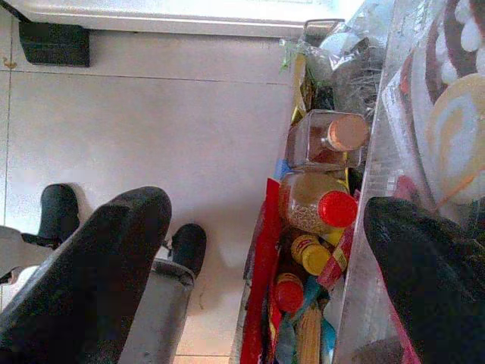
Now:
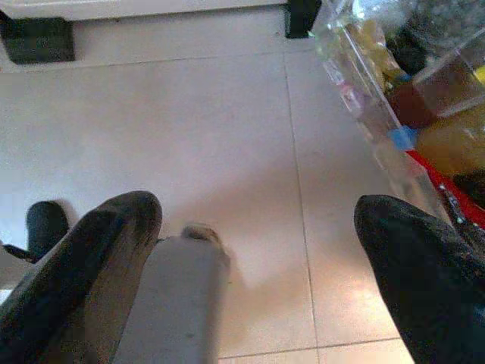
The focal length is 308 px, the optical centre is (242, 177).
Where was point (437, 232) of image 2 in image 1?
on the gripper
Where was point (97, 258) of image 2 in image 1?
on the gripper
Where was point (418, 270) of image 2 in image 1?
on the gripper
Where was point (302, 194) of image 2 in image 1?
hidden
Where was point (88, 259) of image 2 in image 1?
on the gripper
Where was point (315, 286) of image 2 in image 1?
hidden
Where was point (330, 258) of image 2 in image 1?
hidden
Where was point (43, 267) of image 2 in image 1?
on the gripper
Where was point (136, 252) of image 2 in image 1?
on the gripper
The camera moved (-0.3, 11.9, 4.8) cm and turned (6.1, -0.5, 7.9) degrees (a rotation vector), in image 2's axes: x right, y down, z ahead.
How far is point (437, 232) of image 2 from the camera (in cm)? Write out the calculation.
In image 1: it moves with the camera, so can't triangulate
Estimated depth ≈ 6.9 cm
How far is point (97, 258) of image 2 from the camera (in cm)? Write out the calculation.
In image 1: it moves with the camera, so can't triangulate
Estimated depth ≈ 6.4 cm
